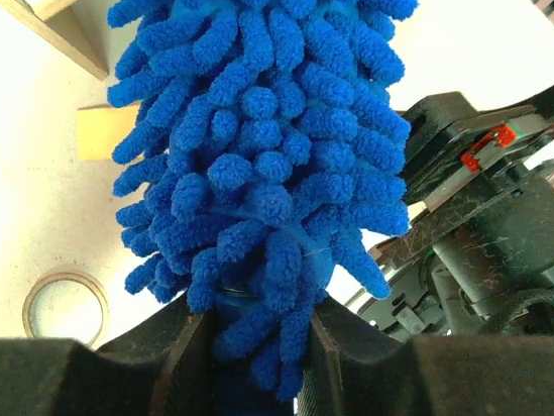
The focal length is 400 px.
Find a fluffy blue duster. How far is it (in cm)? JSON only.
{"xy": [267, 135], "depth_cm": 9.9}
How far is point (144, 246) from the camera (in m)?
0.12
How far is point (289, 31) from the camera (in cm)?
9.9
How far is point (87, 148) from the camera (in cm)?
40.5
